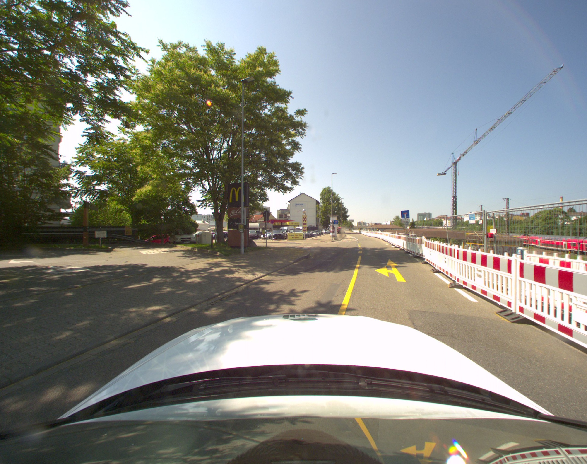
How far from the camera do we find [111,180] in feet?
67.6

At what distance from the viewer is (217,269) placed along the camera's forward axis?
8.40 m

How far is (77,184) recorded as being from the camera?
2021cm

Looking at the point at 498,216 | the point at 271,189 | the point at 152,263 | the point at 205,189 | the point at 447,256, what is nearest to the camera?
the point at 498,216

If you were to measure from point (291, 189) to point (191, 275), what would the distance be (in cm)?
1174

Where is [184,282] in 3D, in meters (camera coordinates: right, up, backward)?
(-3.29, -1.50, -6.38)

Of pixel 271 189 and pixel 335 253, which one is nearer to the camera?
pixel 335 253

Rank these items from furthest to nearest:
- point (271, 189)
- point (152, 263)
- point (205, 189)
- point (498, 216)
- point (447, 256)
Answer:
point (271, 189), point (205, 189), point (152, 263), point (447, 256), point (498, 216)

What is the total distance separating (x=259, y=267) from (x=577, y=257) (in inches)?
2724

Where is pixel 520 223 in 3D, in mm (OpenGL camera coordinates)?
(4716, 142, -4646)

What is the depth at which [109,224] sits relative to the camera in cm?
2534

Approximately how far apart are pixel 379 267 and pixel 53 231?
26395 millimetres

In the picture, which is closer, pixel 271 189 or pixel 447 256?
pixel 447 256

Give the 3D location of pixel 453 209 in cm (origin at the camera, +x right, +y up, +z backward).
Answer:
(5469, 748, -7706)

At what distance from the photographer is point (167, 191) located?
18.4m

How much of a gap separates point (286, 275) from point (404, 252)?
9.73 metres

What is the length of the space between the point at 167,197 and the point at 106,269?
42.0 feet

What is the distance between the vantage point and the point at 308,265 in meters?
10.2

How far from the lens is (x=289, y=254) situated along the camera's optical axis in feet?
43.6

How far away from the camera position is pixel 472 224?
6.61 meters

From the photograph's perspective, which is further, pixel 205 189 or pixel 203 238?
pixel 203 238

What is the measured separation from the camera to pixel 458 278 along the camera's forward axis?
5838 mm

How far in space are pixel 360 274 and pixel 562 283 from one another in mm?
4948
